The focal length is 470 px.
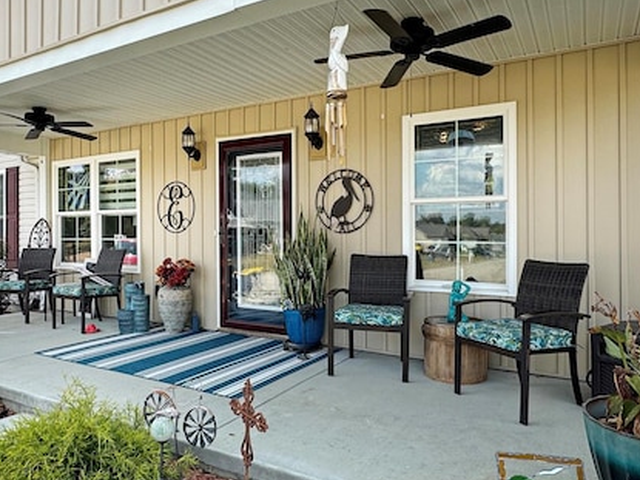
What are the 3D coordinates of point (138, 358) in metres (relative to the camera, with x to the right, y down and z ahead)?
(-1.63, 1.06, 4.19)

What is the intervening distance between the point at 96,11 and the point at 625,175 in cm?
380

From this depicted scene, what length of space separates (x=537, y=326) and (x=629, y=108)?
179 centimetres

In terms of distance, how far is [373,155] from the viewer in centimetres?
447

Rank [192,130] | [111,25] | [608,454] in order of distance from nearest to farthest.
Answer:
1. [608,454]
2. [111,25]
3. [192,130]

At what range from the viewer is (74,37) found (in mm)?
3028

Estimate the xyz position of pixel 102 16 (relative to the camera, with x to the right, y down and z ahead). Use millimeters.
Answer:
(-1342, -1379, 2898)

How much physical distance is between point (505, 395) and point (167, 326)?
3.60 metres

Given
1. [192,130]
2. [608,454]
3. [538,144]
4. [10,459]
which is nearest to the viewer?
[608,454]

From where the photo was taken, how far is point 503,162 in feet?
12.9

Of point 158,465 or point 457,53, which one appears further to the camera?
point 457,53

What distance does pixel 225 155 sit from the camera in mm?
5386

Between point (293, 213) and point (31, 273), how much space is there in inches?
140

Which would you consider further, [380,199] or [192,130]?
[192,130]

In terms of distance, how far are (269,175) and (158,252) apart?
1888mm

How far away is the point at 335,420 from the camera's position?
2757mm

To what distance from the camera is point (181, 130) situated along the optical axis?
5.74 m

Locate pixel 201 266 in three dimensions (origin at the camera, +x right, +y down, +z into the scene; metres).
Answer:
(-1.40, 0.31, 5.53)

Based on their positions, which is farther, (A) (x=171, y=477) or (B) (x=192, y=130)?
(B) (x=192, y=130)

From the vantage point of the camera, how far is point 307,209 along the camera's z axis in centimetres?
482

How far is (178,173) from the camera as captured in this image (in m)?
5.73

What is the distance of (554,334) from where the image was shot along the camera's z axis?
294cm

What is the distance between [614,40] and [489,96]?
3.02 ft
